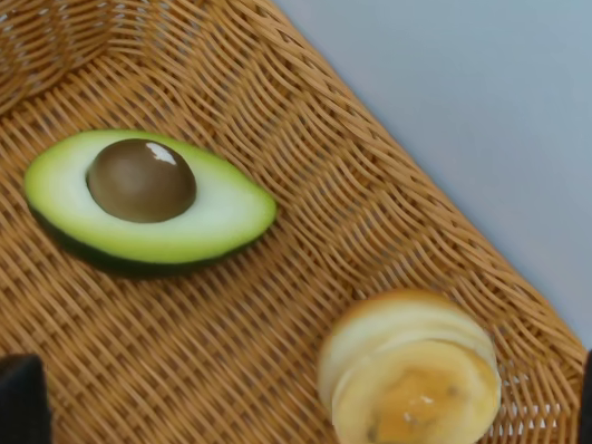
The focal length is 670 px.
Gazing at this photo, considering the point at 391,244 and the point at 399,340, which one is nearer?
the point at 399,340

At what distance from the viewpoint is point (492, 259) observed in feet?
0.86

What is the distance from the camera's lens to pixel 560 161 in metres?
0.23

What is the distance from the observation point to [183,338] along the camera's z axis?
0.881 ft

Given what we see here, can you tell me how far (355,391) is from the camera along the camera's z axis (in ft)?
0.76

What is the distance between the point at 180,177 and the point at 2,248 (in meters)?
0.07

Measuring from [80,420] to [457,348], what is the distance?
13.8 cm

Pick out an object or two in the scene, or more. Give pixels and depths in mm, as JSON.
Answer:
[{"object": "avocado", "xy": [146, 199], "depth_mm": 232}, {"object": "cut fruit", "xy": [415, 391], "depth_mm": 233}]

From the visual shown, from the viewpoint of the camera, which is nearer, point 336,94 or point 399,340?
point 399,340

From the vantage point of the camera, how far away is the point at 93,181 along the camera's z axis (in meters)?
0.23

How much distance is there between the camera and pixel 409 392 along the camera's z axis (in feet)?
0.76

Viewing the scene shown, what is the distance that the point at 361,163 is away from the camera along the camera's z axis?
0.27 metres

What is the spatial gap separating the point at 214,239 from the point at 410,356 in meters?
0.08

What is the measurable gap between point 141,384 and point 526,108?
17.1cm

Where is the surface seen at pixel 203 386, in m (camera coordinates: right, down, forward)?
(-0.036, 0.064, 0.265)

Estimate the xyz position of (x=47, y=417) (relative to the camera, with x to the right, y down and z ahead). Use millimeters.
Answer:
(-40, 32, 110)

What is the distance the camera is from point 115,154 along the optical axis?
0.23 m
